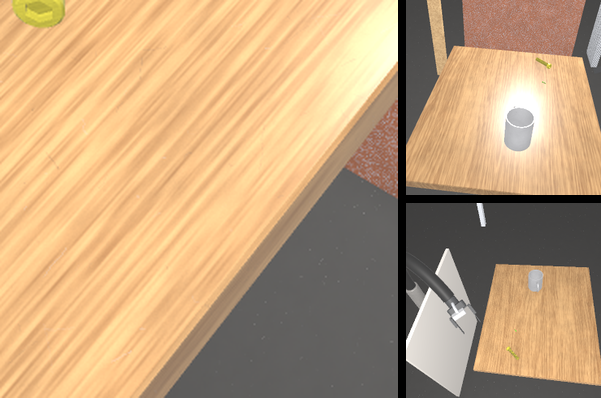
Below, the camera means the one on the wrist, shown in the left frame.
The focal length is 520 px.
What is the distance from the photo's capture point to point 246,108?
0.234m

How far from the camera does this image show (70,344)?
0.209 m

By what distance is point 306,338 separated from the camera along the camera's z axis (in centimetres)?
105.1

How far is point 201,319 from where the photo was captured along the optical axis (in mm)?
203

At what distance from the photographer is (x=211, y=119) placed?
236 millimetres

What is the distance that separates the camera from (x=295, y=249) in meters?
1.135

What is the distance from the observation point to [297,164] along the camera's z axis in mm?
216

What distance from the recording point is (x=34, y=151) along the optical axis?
25.4 centimetres
